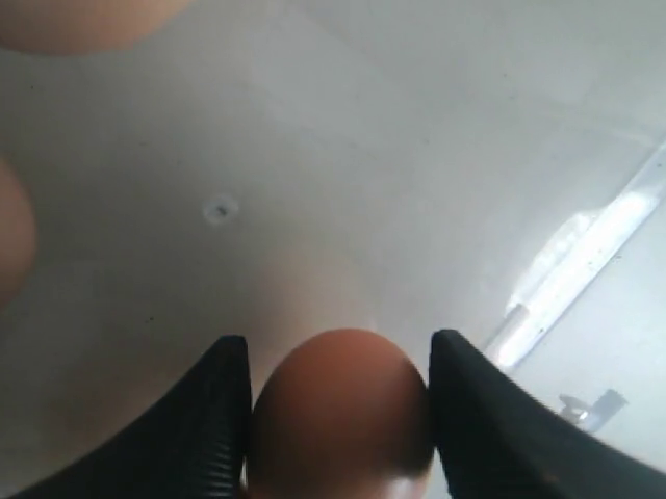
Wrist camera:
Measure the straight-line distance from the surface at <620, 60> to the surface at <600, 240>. About 2 in.
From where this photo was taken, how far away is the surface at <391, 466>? About 4 in.
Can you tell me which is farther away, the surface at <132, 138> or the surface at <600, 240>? The surface at <600, 240>.
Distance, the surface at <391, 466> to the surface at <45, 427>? About 4 in.
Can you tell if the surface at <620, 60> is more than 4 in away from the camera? Yes.
